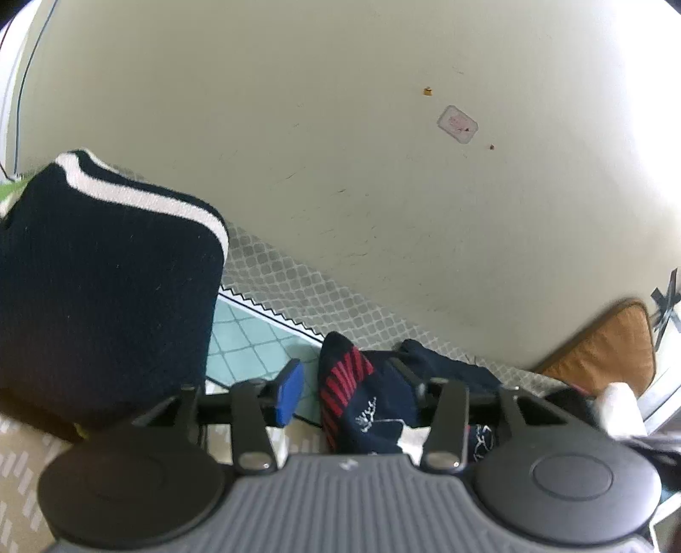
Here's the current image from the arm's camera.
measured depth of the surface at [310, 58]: 230 mm
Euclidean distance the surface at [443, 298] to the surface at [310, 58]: 288 mm
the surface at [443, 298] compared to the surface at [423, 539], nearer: The surface at [423, 539]
